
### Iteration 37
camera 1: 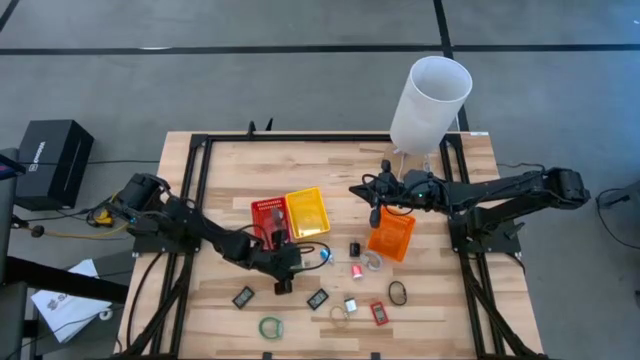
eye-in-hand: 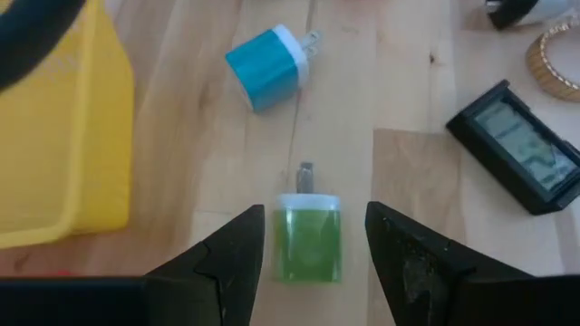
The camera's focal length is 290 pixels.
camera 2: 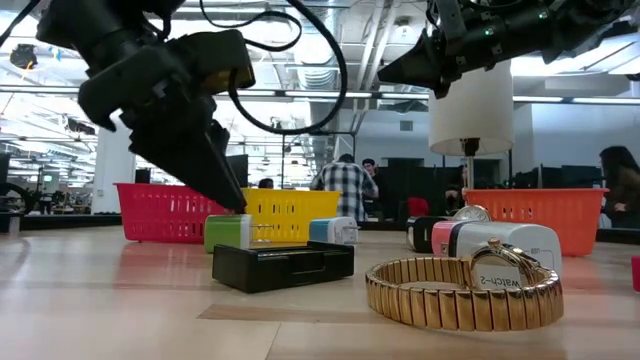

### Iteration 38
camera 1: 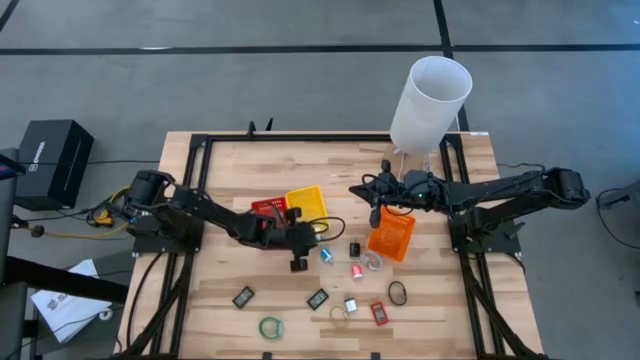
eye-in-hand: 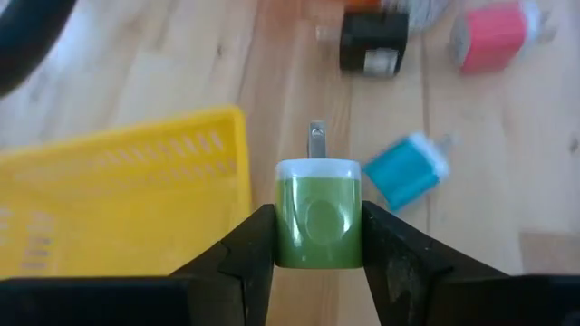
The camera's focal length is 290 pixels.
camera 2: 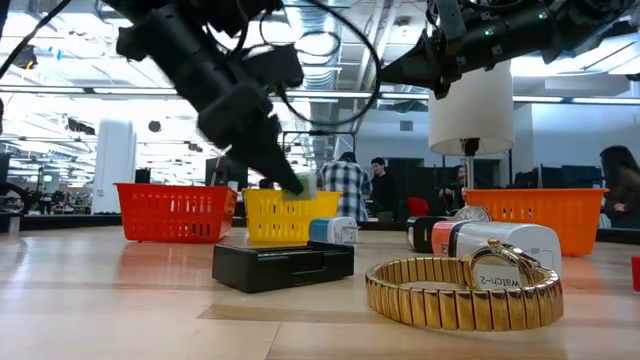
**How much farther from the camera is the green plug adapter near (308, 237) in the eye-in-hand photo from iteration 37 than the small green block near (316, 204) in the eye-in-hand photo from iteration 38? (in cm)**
2.3 cm.

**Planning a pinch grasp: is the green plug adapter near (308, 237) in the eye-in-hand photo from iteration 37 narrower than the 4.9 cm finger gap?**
Yes.

